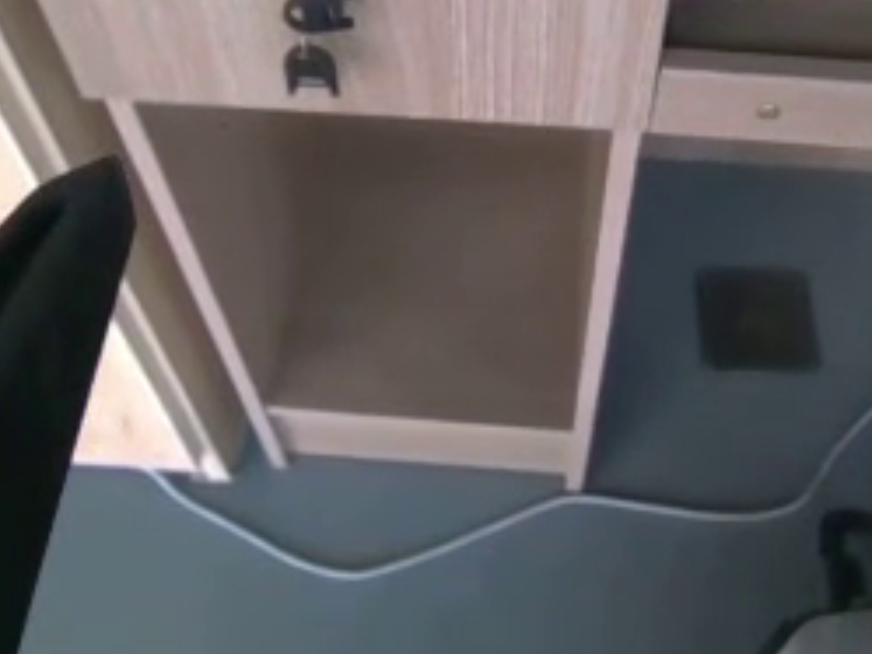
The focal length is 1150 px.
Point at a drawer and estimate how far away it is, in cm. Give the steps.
Position in the image: (471, 47)
Edges: (54, 24), (655, 57)
Apparent span = √((655 − 54)² + (57 − 24)²) = 602 px
Real span ≈ 29.4 cm
Distance = focal length × real span / apparent span = 1150 × 29.4 / 602 = 56.2 cm
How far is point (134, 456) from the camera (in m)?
1.02
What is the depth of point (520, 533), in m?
1.07
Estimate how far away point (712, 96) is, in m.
0.57
